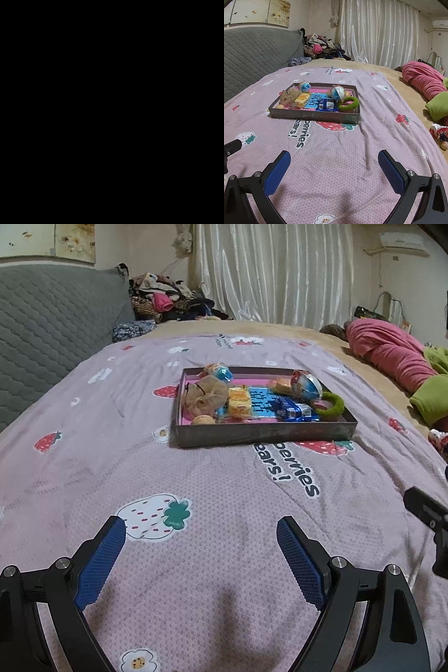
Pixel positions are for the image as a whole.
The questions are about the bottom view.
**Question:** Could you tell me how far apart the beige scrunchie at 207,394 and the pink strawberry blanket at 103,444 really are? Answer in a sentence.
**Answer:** The straight-line distance between the beige scrunchie at 207,394 and the pink strawberry blanket at 103,444 is 0.183 metres.

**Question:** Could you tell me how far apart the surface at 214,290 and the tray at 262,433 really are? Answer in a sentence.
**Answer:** The straight-line distance between the surface at 214,290 and the tray at 262,433 is 2.471 metres.

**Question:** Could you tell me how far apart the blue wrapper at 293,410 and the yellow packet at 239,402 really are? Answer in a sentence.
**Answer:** The straight-line distance between the blue wrapper at 293,410 and the yellow packet at 239,402 is 0.089 metres.

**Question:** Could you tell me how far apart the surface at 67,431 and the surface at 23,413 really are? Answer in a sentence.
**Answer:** The straight-line distance between the surface at 67,431 and the surface at 23,413 is 0.290 metres.

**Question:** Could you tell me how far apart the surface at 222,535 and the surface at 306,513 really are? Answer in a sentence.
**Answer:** The straight-line distance between the surface at 222,535 and the surface at 306,513 is 0.092 metres.

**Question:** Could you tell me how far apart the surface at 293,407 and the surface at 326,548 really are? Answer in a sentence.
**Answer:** The straight-line distance between the surface at 293,407 and the surface at 326,548 is 0.235 metres.

